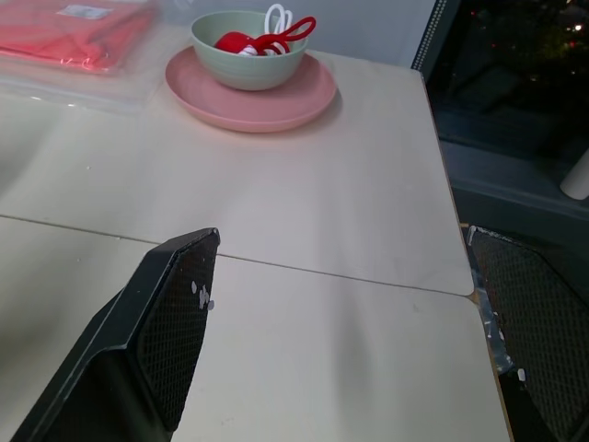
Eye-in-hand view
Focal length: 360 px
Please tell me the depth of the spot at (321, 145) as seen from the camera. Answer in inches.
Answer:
15.9
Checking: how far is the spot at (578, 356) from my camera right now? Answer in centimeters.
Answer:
6.3
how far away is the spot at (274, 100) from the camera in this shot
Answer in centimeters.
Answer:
41.9
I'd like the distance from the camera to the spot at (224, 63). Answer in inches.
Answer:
15.3
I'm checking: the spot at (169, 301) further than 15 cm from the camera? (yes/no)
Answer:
no
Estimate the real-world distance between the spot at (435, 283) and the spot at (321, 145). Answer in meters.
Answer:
0.193
